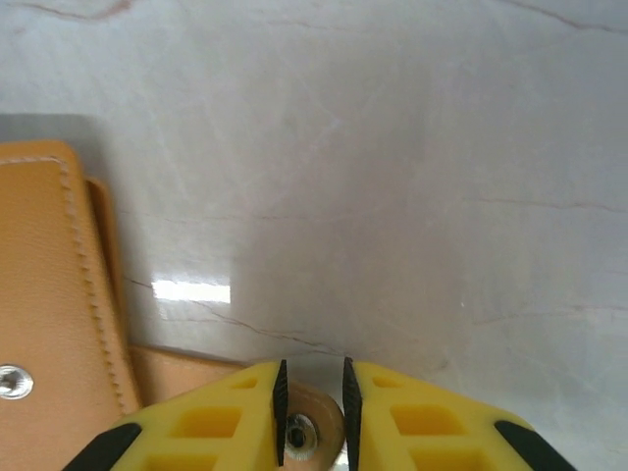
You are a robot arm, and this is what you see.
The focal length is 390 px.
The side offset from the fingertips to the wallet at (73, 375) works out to 2 in left.
